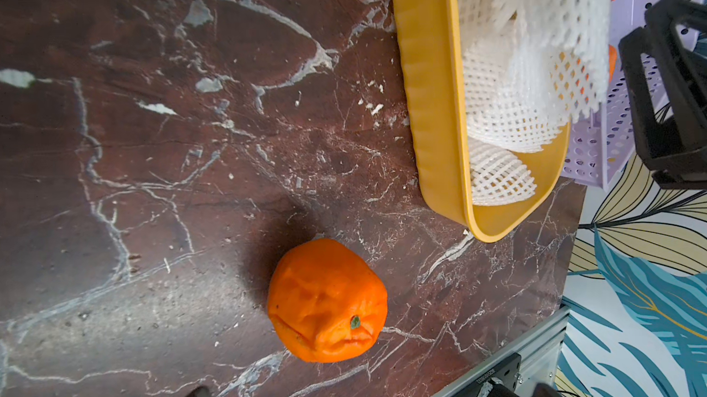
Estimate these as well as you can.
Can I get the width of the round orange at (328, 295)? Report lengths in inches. 2.6
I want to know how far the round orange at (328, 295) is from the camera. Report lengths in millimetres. 187
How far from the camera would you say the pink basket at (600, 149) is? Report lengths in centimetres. 34.8
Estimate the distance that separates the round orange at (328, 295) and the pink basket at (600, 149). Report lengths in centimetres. 33.5
